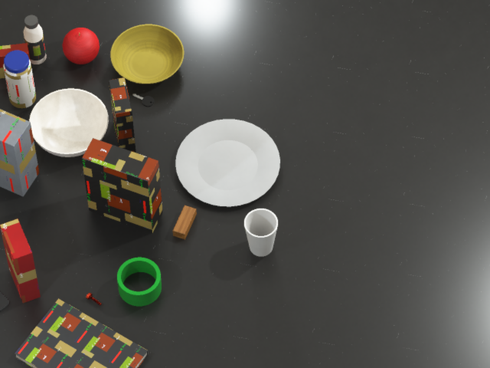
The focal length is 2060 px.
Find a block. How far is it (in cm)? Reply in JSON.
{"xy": [184, 221], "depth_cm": 446.8}
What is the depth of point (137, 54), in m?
4.736
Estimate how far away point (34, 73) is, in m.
4.715
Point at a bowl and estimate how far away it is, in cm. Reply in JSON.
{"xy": [147, 54], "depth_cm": 473.7}
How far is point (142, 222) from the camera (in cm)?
445.9
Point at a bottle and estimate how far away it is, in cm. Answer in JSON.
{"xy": [34, 40], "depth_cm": 465.1}
